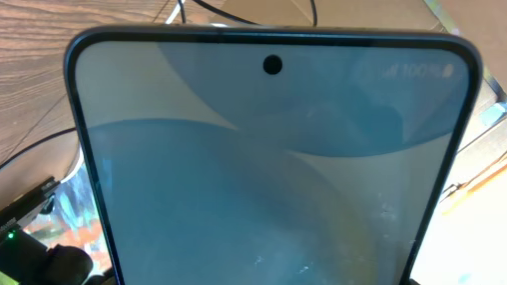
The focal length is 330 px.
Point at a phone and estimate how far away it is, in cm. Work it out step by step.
Location: (270, 200)
Opposite edges: (93, 192), (440, 192)
Apparent size = 440 − 93 = 347 px
Actual size ≈ 7.6 cm
Distance = focal length × actual size ÷ apparent size = 330 × 7.6 ÷ 347 = 7.2 cm
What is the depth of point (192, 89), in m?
0.061
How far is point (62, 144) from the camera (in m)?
0.514
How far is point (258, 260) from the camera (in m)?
0.079
